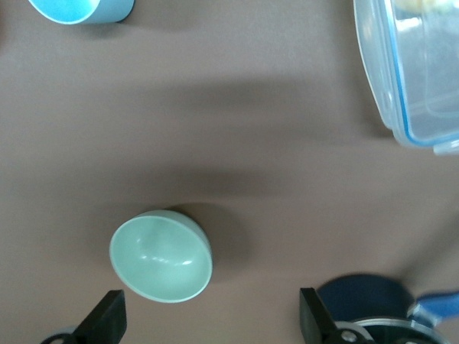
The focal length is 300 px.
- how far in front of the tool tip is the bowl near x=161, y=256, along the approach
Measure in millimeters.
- 265 mm
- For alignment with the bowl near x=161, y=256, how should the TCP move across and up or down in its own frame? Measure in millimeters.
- left: 92 mm, down: 77 mm
